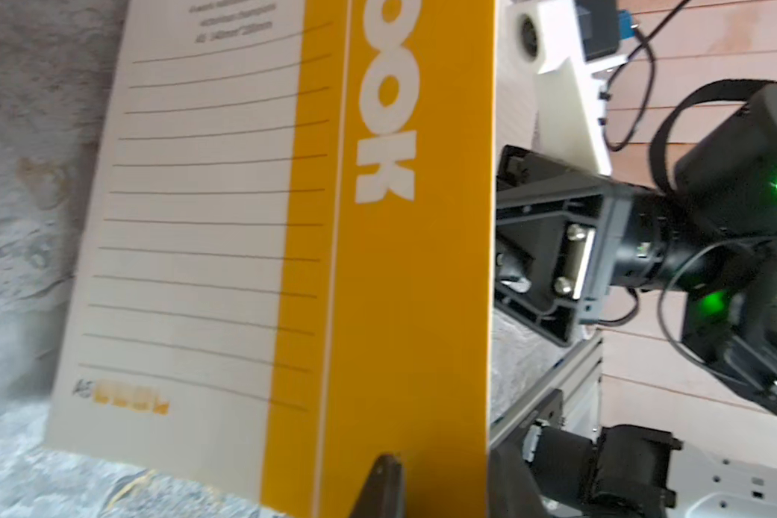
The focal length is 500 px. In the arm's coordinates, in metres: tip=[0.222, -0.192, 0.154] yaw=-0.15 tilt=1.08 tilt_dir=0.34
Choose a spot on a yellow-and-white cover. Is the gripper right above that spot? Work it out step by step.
Yellow-and-white cover: pixel (278, 341)
Where the gripper would land: (87, 337)
Offset right in the picture ≈ -0.004 m
Offset up in the picture ≈ 0.017 m
Picture right, in the arm's axes = (cos(yaw), sin(yaw)) = (cos(-0.15), sin(-0.15)) = (0.989, -0.149)
Picture up, in the arm's axes = (-sin(yaw), cos(yaw)) = (0.149, 0.989)
Move = offset right × picture right + offset up × picture up = -0.004 × (0.989, -0.149) + 0.017 × (0.149, 0.989) = (-0.001, 0.017) m
New position = tip + move = (0.222, -0.192) + (-0.001, 0.017) = (0.221, -0.175) m
Distance to move = √((-0.001)² + 0.017²) = 0.017 m
Lined up (within 0.02 m)? 0.017 < 0.02, so yes
